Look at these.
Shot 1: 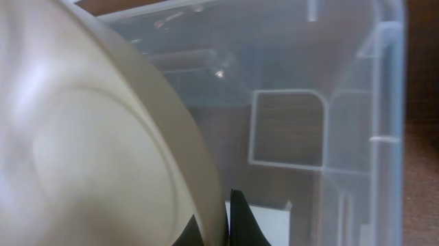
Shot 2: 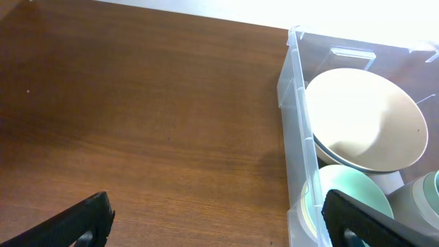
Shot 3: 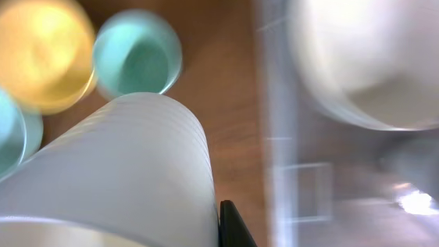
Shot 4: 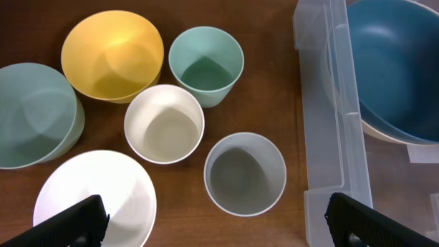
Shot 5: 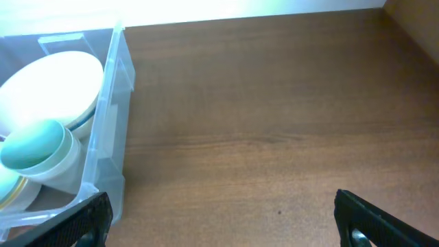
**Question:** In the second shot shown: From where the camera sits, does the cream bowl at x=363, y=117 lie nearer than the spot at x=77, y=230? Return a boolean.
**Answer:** False

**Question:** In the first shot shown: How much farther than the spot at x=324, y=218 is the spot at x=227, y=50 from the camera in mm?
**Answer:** 63 mm, approximately.

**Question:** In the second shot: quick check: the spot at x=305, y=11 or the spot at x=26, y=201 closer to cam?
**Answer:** It looks like the spot at x=26, y=201 is nearer.

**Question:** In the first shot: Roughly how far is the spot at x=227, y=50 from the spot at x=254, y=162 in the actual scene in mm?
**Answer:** The distance is about 132 mm.

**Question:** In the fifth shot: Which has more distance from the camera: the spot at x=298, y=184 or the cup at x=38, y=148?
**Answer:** The spot at x=298, y=184 lies farther out.

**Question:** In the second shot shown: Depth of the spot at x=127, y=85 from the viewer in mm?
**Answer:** 459 mm.

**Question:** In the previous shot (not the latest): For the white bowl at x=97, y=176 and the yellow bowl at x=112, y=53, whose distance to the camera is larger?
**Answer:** The yellow bowl, it's more distant.

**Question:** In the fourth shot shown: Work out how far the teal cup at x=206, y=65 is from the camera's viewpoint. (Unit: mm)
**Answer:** Approximately 311 mm.

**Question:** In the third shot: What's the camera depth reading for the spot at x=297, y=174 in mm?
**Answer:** Looks like 322 mm.

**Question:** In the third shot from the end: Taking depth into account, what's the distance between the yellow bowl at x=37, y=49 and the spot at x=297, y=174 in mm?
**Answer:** Close to 357 mm.

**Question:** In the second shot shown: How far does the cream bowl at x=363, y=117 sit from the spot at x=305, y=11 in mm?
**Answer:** Around 305 mm, point to point.

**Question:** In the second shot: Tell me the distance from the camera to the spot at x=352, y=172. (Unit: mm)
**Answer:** 331 mm or so.

